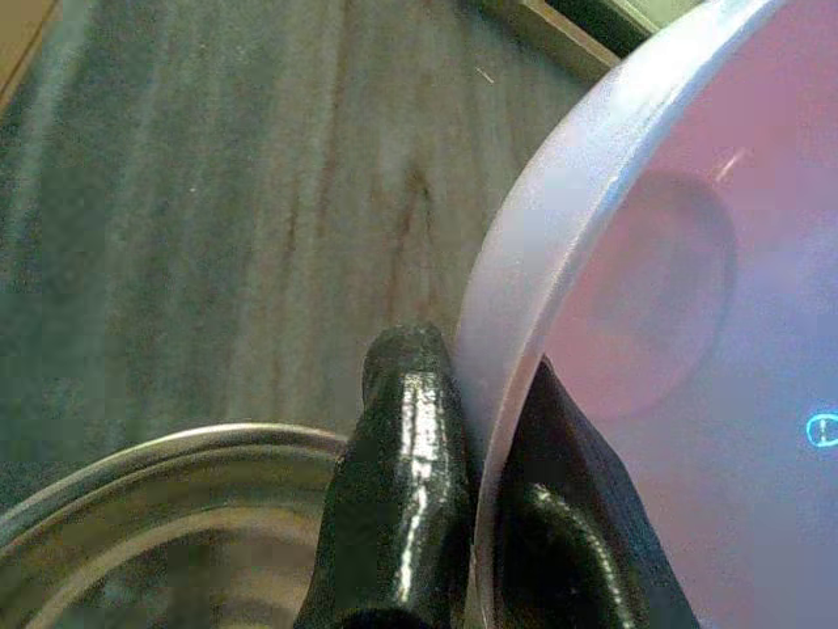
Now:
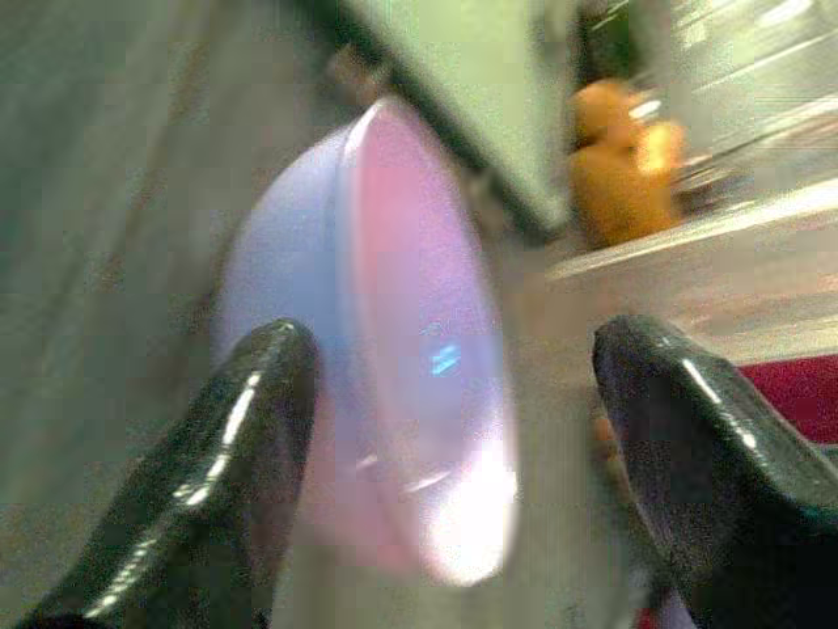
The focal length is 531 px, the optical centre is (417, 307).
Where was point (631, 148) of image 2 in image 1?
out of view
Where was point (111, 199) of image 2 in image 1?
[312, 142]
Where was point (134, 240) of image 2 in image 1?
[337, 175]
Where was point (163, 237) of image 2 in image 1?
[359, 170]
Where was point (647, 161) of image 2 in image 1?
out of view
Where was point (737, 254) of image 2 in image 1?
out of view
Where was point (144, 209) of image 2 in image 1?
[339, 146]
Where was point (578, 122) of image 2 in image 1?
out of view
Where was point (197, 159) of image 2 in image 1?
[372, 93]
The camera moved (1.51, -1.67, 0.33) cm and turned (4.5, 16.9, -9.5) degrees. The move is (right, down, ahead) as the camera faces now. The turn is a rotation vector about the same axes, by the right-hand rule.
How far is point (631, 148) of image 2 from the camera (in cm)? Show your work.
Same point in image 1: out of view, so can't triangulate
Depth by eye ≈ 43.9 cm
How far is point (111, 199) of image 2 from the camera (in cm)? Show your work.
Same point in image 1: (312, 142)
Lens distortion: small
Corrected for the turn = (312, 142) rotated by (-4.5, -16.9, 9.5) degrees = (168, 143)
Disparity in x = 168 − 111 = 57 px
Pixels from centre = 168 − 417 = -249 px
Depth = (focal length × move right − pixels from centre × move ahead) ÷ disparity = (531 × 1.51 − (-249) × 0.33) ÷ 57 = (801.81 − (-82.17)) ÷ 57 = 883.98 ÷ 57 = 15.5 cm
